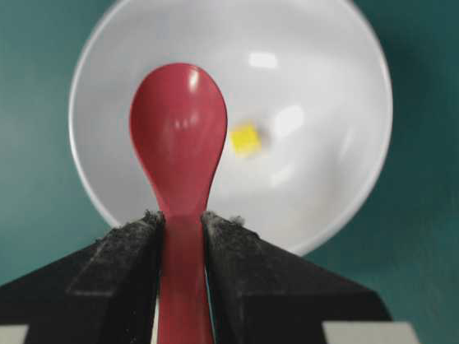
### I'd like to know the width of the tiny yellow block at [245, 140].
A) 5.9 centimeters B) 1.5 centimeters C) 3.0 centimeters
B) 1.5 centimeters

